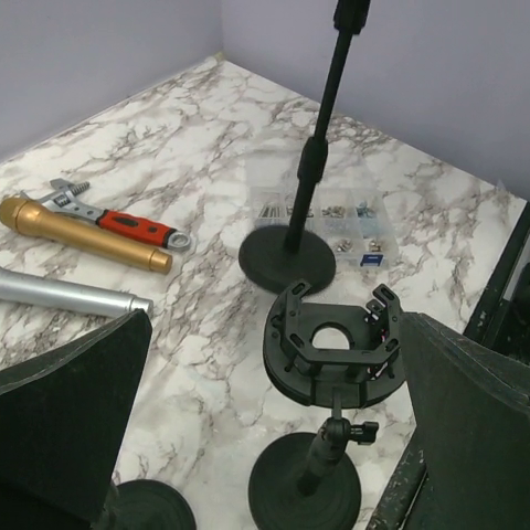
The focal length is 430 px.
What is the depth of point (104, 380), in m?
0.112
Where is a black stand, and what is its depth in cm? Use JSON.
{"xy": [304, 485], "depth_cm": 39.4}
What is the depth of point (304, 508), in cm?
40.2
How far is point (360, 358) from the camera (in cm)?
27.9
